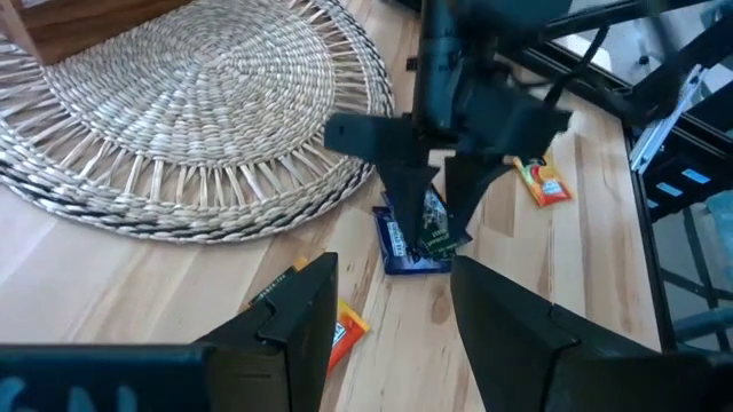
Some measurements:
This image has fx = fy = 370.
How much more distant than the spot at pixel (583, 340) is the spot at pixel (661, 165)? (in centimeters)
55.7
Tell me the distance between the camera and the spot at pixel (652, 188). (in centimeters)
64.8
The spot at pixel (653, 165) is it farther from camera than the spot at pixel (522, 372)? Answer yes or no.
Yes
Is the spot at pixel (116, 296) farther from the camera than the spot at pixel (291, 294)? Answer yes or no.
Yes
